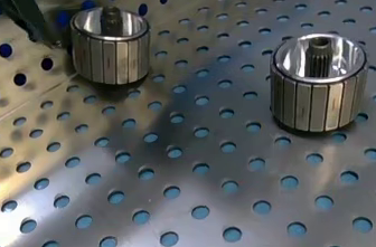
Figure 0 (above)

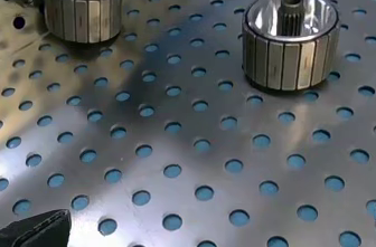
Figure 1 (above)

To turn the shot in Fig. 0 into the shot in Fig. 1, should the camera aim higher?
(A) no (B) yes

(A) no

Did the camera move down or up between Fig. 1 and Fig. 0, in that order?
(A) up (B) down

(A) up

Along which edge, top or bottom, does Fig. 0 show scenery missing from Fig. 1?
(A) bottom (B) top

(B) top

